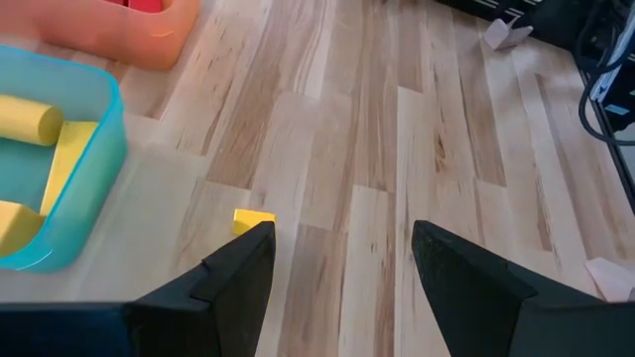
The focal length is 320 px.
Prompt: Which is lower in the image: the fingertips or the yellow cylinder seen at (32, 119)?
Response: The fingertips are lower in the image.

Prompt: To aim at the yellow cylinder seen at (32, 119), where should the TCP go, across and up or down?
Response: Move the gripper 0.206 metres to the left and 0.021 metres up.

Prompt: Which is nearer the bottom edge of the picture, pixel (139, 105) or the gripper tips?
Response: The gripper tips are nearer the bottom of the picture than pixel (139, 105).

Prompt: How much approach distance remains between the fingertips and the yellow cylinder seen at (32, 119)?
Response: Estimated 0.120 metres.

